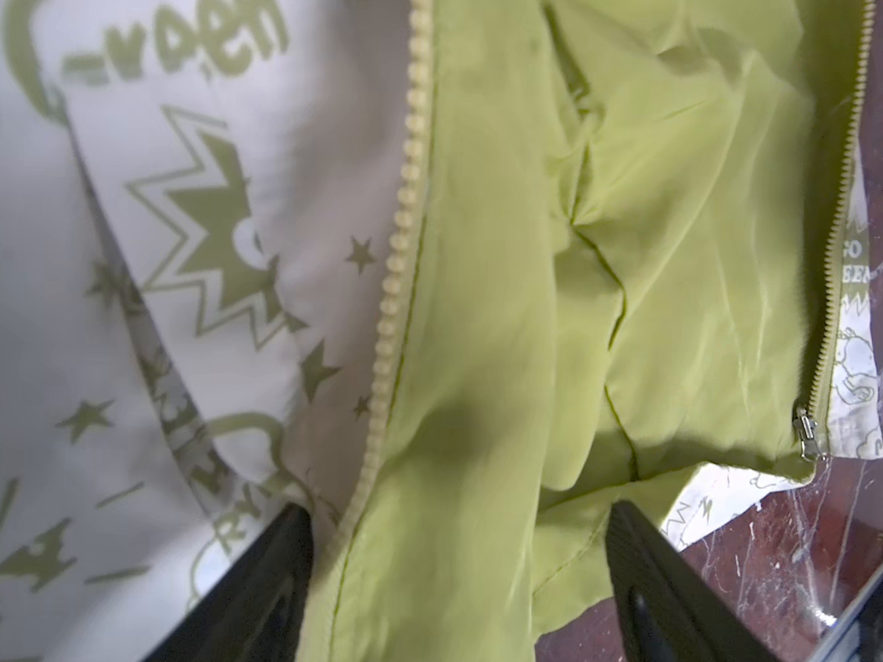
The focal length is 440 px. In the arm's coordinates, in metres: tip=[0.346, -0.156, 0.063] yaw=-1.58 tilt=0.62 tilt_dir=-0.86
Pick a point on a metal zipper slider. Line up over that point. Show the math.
Metal zipper slider: at (805, 424)
Where the gripper would land: (384, 442)
Error right in the picture ≈ 0.274 m
Error up in the picture ≈ -0.050 m (as if seen from straight overhead; perspective puts the point's pixel above the landing spot)
Picture right, in the arm's axes = (cos(yaw), sin(yaw)) = (cos(-1.58), sin(-1.58)) = (-0.009, -1.000)
Picture up, in the arm's axes = (-sin(yaw), cos(yaw)) = (1.000, -0.009)
Move = error right · picture right + error up · picture up = 0.274 · (-0.009, -1.000) + (-0.050) · (1.000, -0.009) = (-0.052, -0.274) m
Target = tip + move = (0.346, -0.156) + (-0.052, -0.274) = (0.294, -0.430) m
Length of the move = √((-0.052)² + (-0.274)²) = 0.279 m
Lined up to begin with (within 0.02 m)? 0.279 ≥ 0.02, so no
